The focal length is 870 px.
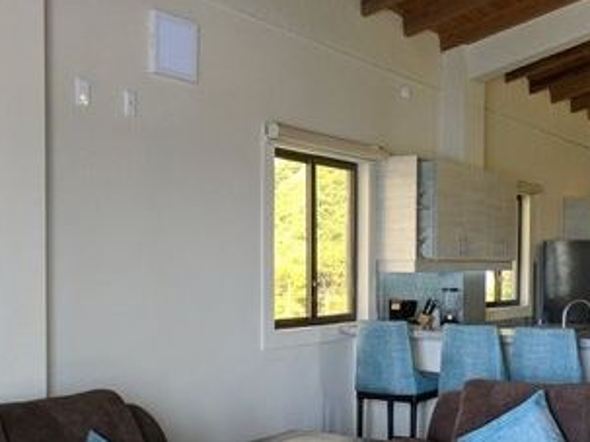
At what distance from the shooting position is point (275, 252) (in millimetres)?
4973

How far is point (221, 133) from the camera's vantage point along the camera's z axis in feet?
14.9

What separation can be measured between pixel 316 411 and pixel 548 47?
3238mm

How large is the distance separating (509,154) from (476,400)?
4444 mm

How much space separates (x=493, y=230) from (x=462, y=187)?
26.4 inches

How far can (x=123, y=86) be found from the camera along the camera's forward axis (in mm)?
3991

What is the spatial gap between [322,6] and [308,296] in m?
1.75

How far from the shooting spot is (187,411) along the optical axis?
425cm

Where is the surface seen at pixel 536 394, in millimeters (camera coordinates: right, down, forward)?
(984, 706, 3430)

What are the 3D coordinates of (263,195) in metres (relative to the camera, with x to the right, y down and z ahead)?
(-0.16, -0.13, 4.77)

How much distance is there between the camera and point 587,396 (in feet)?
11.1

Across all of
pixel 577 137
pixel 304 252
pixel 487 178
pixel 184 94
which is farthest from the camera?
pixel 577 137

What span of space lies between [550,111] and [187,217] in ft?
17.2

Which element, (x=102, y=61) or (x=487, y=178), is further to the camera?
(x=487, y=178)

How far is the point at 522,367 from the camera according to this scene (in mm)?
4757

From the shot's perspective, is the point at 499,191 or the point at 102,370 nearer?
the point at 102,370

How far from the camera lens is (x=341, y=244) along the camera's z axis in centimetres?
571

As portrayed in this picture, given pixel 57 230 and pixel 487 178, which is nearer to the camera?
pixel 57 230

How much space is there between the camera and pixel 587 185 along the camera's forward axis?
937cm

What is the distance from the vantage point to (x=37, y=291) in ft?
11.4

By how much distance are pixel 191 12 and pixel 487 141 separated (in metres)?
3.62

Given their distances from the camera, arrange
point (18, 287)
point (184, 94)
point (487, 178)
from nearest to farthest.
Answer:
point (18, 287) < point (184, 94) < point (487, 178)

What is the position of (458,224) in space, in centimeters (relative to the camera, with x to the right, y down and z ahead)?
(115, 3, 603)
